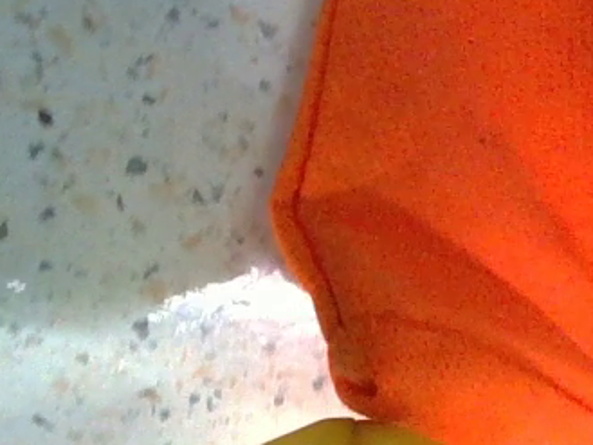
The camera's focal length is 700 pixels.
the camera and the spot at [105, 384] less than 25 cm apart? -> yes
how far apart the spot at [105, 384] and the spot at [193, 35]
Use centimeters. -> about 5.5 cm
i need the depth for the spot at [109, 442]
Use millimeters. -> about 115 mm
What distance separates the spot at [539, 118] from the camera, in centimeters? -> about 9.9 cm
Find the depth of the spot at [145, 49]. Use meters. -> about 0.088 m
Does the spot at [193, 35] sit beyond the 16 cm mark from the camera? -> no
